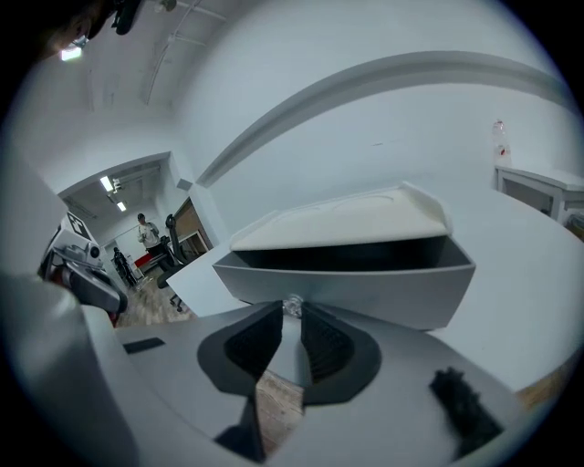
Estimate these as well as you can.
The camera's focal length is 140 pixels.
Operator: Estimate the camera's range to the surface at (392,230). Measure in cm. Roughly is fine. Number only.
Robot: 9
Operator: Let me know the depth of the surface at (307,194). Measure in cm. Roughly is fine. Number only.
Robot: 115
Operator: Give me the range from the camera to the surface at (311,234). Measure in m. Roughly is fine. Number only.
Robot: 0.13
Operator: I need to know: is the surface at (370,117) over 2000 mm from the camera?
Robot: No
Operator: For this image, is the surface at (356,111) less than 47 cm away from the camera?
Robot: No
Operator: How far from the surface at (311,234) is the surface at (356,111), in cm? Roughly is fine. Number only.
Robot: 104
